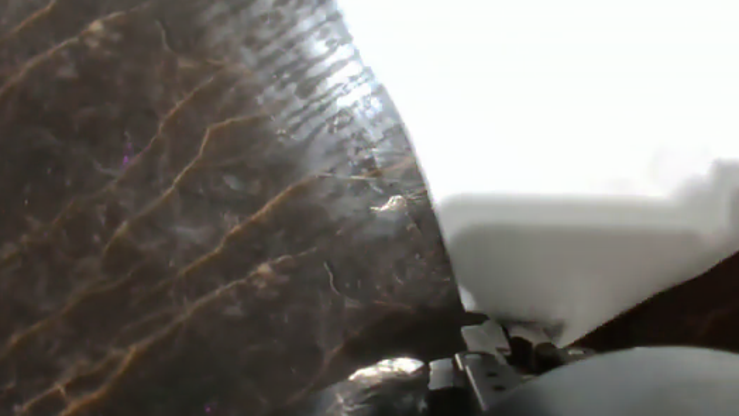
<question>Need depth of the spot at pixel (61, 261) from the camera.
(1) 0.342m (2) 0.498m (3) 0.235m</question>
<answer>1</answer>
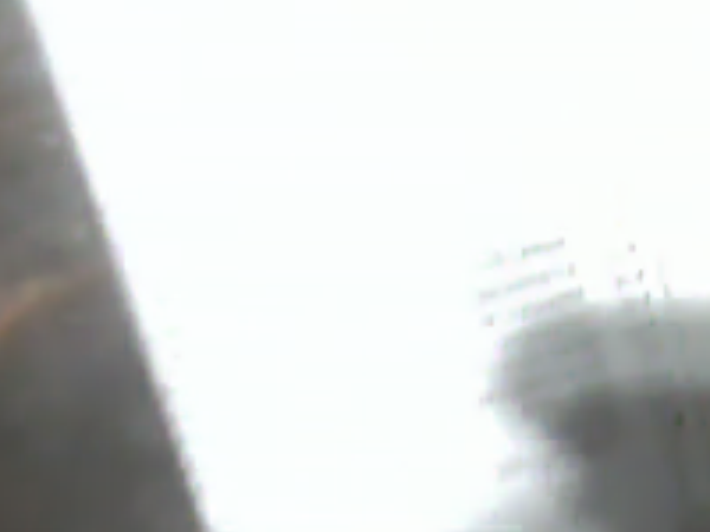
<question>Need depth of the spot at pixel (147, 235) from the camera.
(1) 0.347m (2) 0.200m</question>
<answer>1</answer>
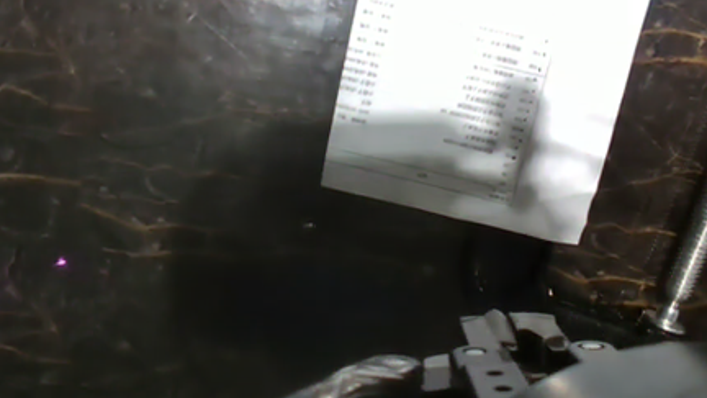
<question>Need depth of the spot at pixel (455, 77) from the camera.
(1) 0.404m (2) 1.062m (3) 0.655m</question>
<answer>1</answer>
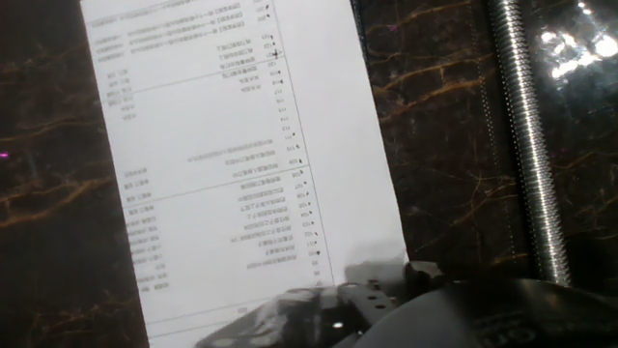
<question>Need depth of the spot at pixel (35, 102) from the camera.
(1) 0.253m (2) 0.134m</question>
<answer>1</answer>
